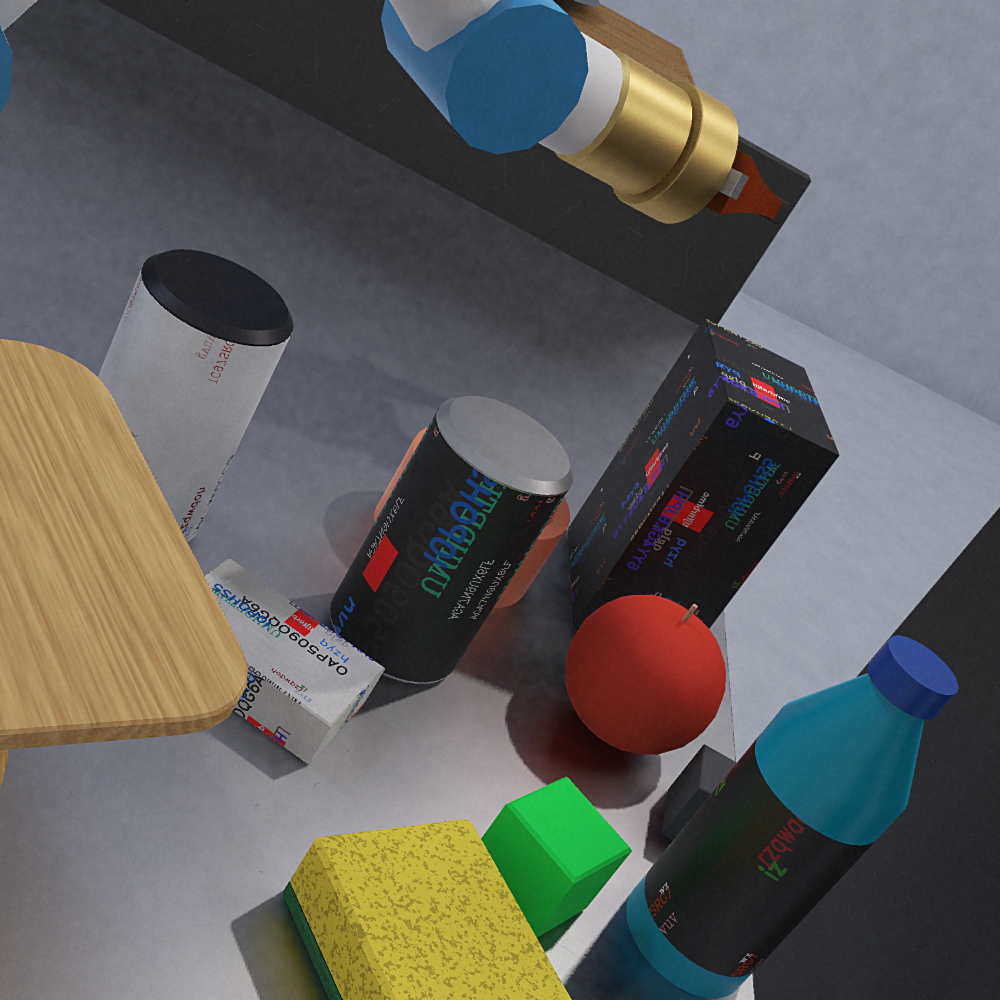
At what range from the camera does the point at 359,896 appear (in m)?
0.460

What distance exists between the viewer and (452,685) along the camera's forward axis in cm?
62.9

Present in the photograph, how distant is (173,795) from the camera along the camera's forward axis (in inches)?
19.59

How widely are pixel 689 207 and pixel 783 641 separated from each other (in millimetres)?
1688

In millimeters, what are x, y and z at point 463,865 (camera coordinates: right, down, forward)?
(-13, 134, 495)

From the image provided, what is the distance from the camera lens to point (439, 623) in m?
0.590

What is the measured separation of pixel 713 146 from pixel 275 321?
0.298 meters

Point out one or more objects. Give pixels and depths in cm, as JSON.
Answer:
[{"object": "cube", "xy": [554, 853], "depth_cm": 51.0}]

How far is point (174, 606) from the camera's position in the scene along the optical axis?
0.418 meters

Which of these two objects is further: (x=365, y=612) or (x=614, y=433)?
(x=614, y=433)

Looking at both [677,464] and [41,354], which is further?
[677,464]

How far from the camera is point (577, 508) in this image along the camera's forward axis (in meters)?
0.828

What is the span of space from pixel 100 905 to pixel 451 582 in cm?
19.9

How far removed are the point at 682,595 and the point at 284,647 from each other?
23.9 cm

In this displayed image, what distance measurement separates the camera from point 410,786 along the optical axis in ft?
1.844

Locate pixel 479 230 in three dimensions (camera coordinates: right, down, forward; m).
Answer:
(-0.017, -0.227, 1.136)

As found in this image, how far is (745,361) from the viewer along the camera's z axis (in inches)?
27.67

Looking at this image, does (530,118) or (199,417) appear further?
(530,118)
